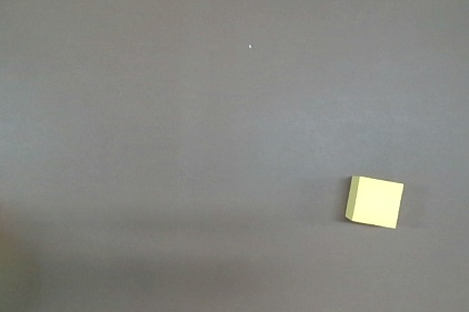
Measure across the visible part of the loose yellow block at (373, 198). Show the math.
True span: about 6.2 cm
Edge pixels: (369, 224), (377, 179)
Span in the image = sqrt((377 - 369)^2 + (224 - 179)^2) = 46 px
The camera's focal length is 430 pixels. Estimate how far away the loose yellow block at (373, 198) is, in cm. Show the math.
Depth = focal length * true span / span in the image = 430 * 6.2 / 46 = 58.0 cm
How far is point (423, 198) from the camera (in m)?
0.64
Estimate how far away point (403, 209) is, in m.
0.64
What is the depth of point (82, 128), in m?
0.66
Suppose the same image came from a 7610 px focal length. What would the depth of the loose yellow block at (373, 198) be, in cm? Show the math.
Depth = focal length * true span / span in the image = 7610 * 6.2 / 46 = 1025.7 cm
